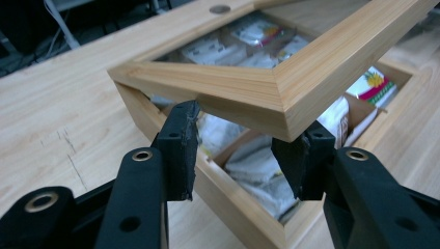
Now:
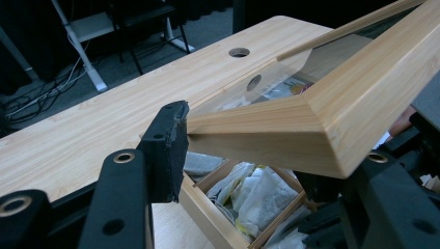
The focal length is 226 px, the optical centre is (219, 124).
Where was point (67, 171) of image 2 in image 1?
[40, 119]
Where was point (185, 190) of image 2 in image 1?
[151, 116]
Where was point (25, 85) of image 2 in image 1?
[2, 58]
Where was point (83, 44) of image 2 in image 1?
[62, 13]
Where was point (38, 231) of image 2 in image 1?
on the gripper
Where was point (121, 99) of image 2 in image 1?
[97, 53]
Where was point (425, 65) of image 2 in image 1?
moved
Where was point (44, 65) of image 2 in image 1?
[20, 36]
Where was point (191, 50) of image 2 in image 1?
hidden
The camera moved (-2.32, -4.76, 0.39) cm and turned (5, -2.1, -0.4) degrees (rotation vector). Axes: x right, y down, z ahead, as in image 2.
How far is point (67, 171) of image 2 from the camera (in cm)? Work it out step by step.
Same point in image 1: (40, 119)
Lens distortion: small
Corrected for the turn = (40, 119) rotated by (-5, 2.1, 0.4) degrees = (53, 137)
Parallax in y = 137 - 171 = -34 px
Pixels from centre = 137 - 124 = 13 px
Depth = (focal length * move down - pixels from centre * move ahead) / parallax = (226 * (-4.76) - 13 * 0.39) / (-34) = (-1075.76 - 5.07) / (-34) = -1080.83 / (-34) = 31.8 cm
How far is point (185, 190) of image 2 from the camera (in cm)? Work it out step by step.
Same point in image 1: (151, 116)
Lens distortion: small
Corrected for the turn = (151, 116) rotated by (-5, 2.1, 0.4) degrees = (160, 135)
Parallax in y = 135 - 190 = -55 px
Pixels from centre = 135 - 124 = 11 px
Depth = (focal length * move down - pixels from centre * move ahead) / parallax = (226 * (-4.76) - 11 * 0.39) / (-55) = (-1075.76 - 4.29) / (-55) = -1080.05 / (-55) = 19.6 cm
